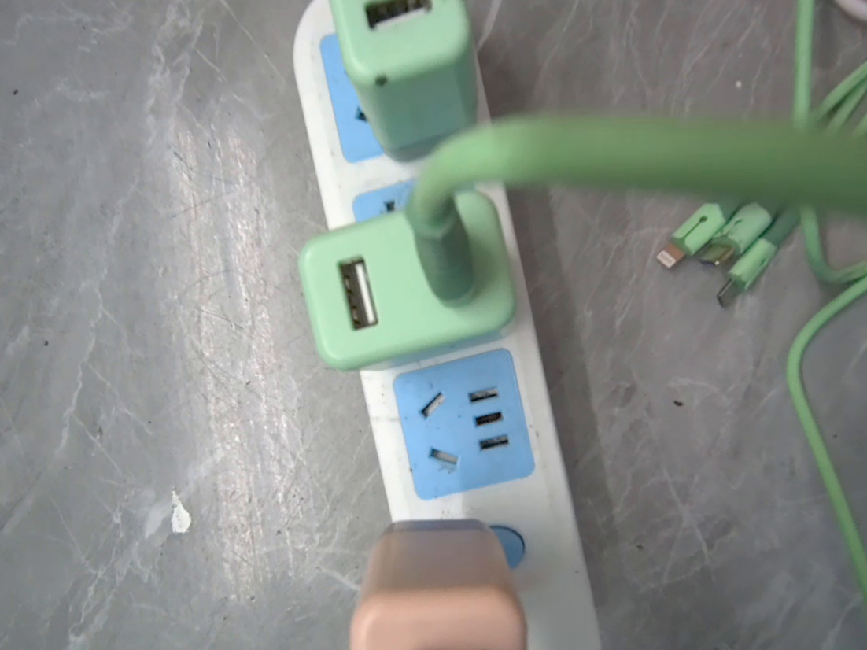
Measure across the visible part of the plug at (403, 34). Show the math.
Actual span ≈ 2.5 cm
Edges: (339, 49), (469, 19)
Apparent span = √((469 − 339)² + (49 − 19)²) = 133 px
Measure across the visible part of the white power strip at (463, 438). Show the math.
Actual span ≈ 5.0 cm
Edges: (378, 457), (553, 420)
Apparent span = √((553 − 378)² + (457 − 420)²) = 179 px
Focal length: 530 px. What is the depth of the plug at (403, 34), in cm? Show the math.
Distance from the camera = focal length × actual span ÷ apparent span = 530 × 2.5 ÷ 133 = 10.0 cm
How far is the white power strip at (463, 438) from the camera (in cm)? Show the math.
Distance from the camera = focal length × actual span ÷ apparent span = 530 × 5.0 ÷ 179 = 14.8 cm
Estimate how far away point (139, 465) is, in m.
0.18
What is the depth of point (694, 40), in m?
0.17
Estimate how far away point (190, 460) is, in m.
0.18
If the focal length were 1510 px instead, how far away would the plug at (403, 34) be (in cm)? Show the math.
Distance from the camera = focal length × actual span ÷ apparent span = 1510 × 2.5 ÷ 133 = 28.4 cm
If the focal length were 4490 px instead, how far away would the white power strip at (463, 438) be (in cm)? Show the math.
Distance from the camera = focal length × actual span ÷ apparent span = 4490 × 5.0 ÷ 179 = 125.4 cm
